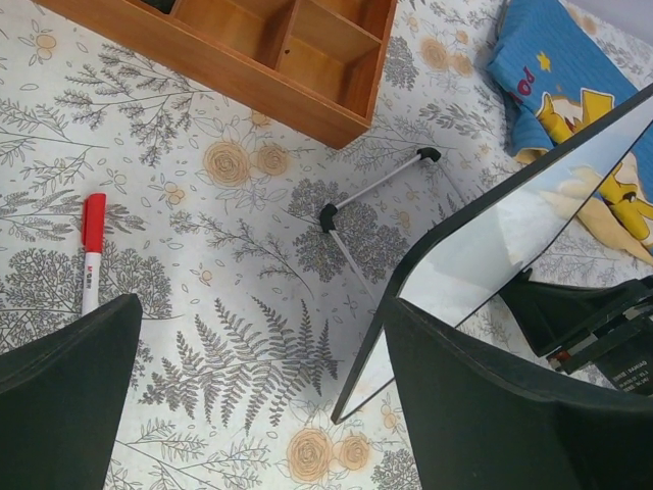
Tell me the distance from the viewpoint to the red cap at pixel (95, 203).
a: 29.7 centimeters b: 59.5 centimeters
a
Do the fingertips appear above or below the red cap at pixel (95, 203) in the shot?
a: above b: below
b
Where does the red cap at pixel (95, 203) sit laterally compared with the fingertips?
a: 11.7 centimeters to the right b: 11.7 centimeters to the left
b
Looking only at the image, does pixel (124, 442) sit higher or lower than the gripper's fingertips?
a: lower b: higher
a
